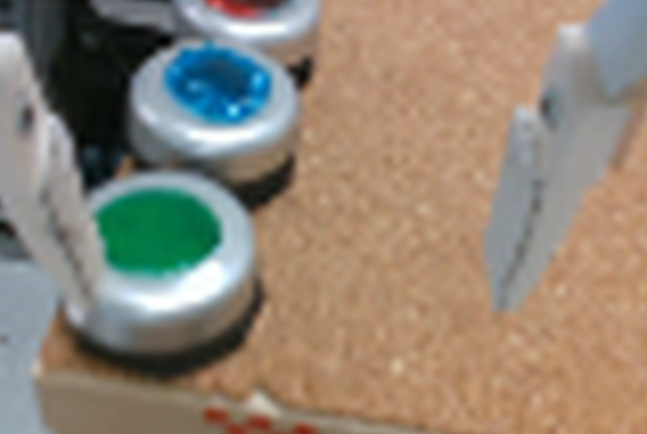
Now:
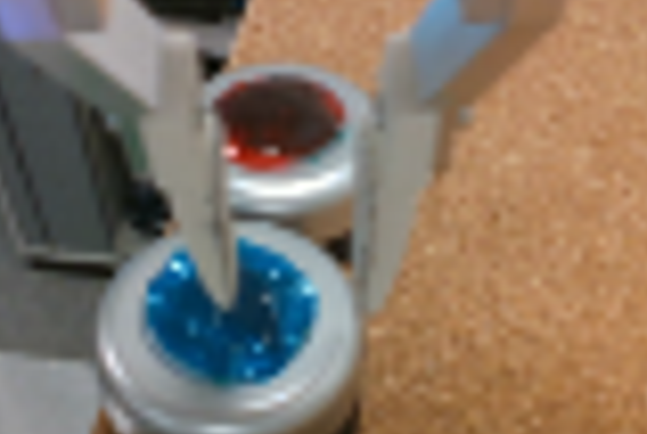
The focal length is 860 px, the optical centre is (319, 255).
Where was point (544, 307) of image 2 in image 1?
[418, 127]
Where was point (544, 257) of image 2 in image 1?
[422, 101]
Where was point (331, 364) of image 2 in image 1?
[280, 117]
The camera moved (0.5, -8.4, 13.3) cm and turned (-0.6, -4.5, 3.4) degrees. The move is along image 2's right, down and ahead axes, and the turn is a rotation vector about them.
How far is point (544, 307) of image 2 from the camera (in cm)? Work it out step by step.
Same point in image 1: (418, 127)
Lens distortion: small
Corrected for the turn = (418, 127) rotated by (0.6, 4.5, -3.4) degrees = (479, 108)
Shift in y = 108 − 307 = -199 px
Pixels from centre = 108 − 255 = -147 px
Depth = (focal length × move down − pixels from centre × move ahead) / shift = (860 × (-8.4) − (-147) × 13.3) / (-199) = (-7224 − (-1955.1)) / (-199) = -5268.9 / (-199) = 26.5 cm
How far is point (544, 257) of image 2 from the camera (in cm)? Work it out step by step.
Same point in image 1: (422, 101)
Lens distortion: small
Corrected for the turn = (422, 101) rotated by (0.6, 4.5, -3.4) degrees = (482, 82)
Shift in y = 82 − 257 = -175 px
Pixels from centre = 82 − 255 = -173 px
Depth = (focal length × move down − pixels from centre × move ahead) / shift = (860 × (-8.4) − (-173) × 13.3) / (-175) = (-7224 − (-2300.9)) / (-175) = -4923.1 / (-175) = 28.1 cm
